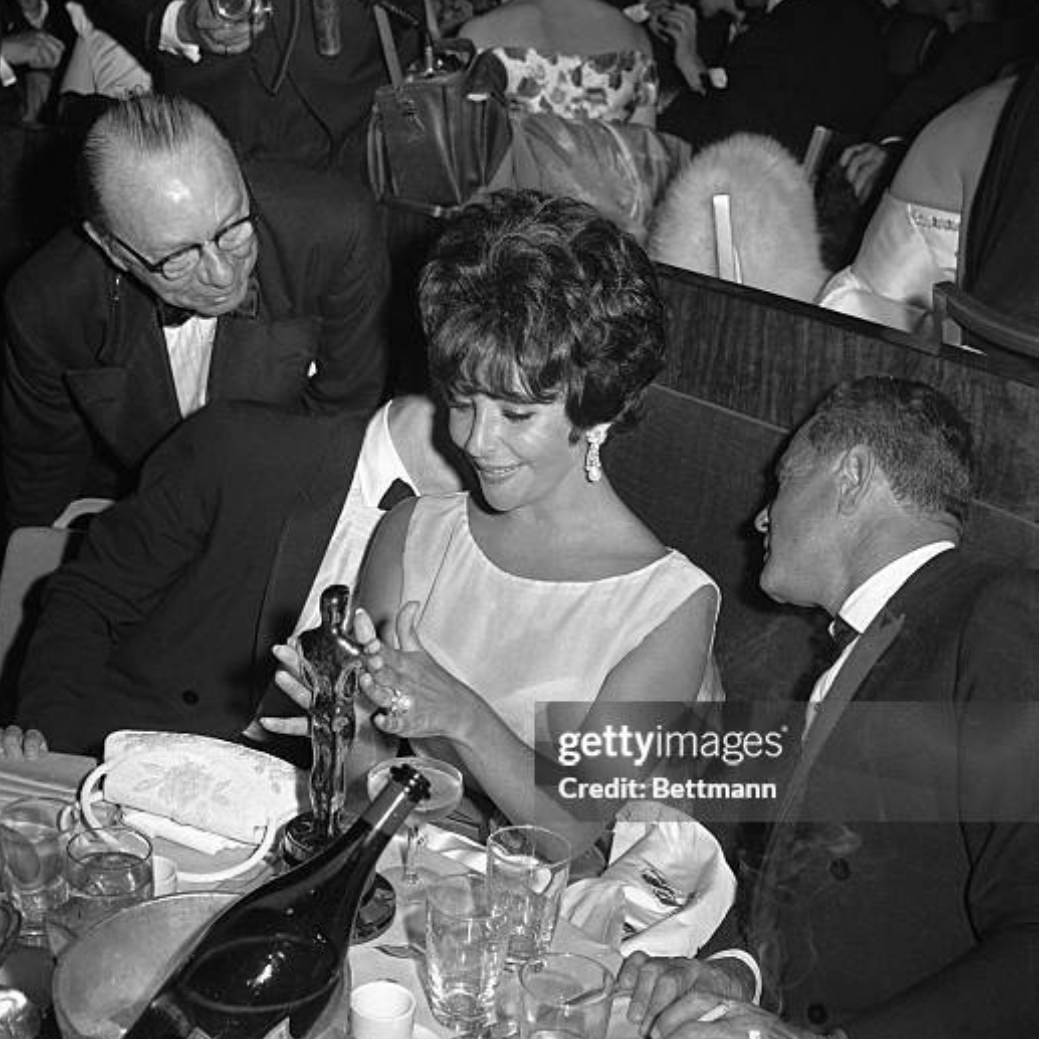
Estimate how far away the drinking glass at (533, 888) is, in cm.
151.2
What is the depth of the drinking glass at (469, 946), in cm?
143.7
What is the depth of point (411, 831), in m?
1.634
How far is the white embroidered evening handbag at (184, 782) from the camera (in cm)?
181.1
